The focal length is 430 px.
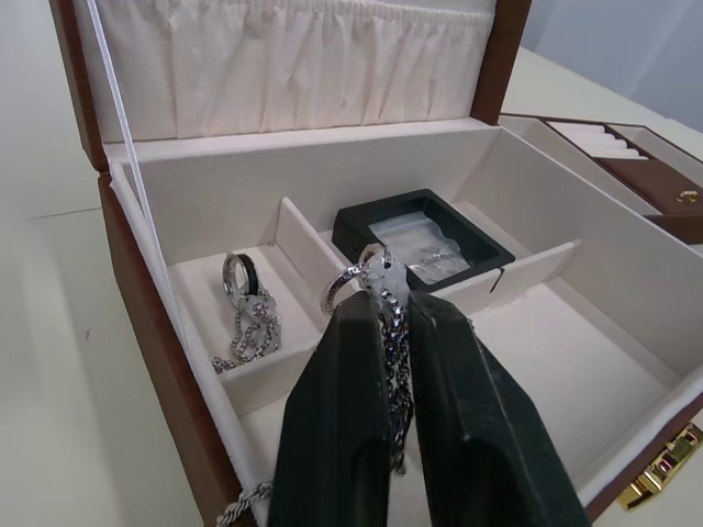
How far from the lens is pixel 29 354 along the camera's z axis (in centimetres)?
15.9

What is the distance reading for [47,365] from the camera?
0.157 m

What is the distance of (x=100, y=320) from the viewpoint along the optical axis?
0.574 feet

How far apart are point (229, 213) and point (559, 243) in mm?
183

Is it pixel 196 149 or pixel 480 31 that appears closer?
pixel 196 149

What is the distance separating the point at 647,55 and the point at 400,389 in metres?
0.968

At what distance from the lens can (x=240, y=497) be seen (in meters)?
0.085

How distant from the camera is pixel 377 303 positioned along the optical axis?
0.303 ft

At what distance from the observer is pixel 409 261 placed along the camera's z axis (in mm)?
225

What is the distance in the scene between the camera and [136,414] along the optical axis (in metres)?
0.146

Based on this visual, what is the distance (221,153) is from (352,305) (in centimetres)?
11.7

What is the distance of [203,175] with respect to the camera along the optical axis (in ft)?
0.575

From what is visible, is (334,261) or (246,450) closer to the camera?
(246,450)

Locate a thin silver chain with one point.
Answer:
(387, 329)

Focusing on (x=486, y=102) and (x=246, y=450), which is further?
(x=486, y=102)

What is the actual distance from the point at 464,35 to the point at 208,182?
0.173m

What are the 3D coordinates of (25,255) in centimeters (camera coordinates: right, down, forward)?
(-14.9, -0.3, 19.5)

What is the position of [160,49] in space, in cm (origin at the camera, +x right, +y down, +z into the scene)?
(-7.4, -8.2, 16.7)
